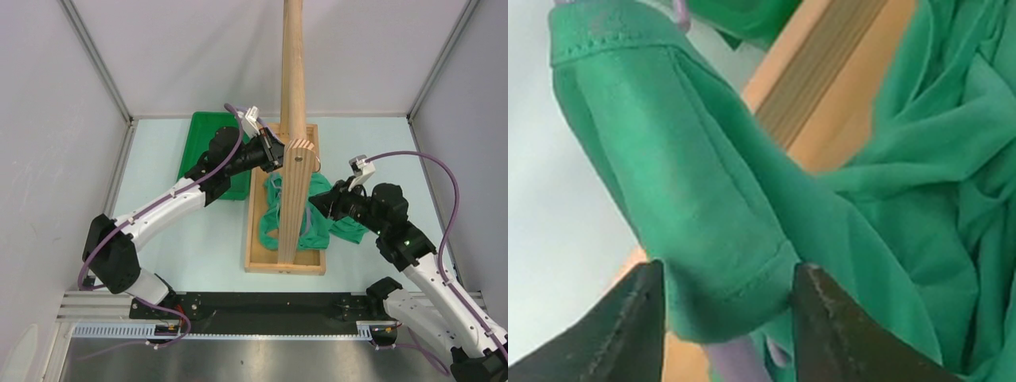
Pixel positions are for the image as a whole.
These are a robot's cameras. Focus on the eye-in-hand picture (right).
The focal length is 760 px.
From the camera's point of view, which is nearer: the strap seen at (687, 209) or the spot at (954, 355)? the strap seen at (687, 209)
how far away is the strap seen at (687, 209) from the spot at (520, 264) 0.396 m
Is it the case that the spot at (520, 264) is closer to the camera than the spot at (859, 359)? no
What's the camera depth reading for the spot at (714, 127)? 0.155 m
